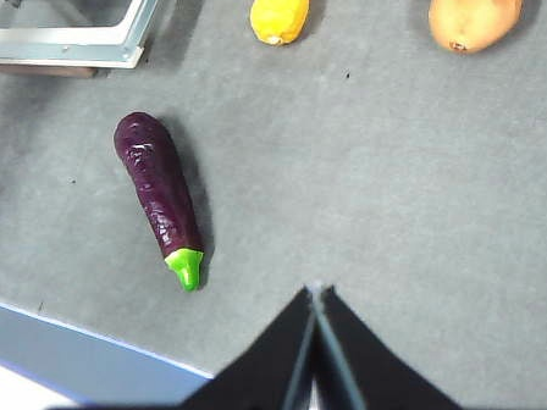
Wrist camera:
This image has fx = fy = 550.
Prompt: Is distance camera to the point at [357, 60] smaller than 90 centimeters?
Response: yep

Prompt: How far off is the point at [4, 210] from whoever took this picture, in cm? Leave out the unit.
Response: 56.7

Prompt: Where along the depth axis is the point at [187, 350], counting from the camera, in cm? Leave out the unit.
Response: 43.2

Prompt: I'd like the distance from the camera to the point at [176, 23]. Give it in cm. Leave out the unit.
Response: 55.9

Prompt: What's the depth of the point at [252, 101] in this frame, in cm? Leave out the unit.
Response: 48.5

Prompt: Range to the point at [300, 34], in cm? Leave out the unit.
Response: 48.7

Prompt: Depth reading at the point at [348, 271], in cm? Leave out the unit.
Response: 39.8

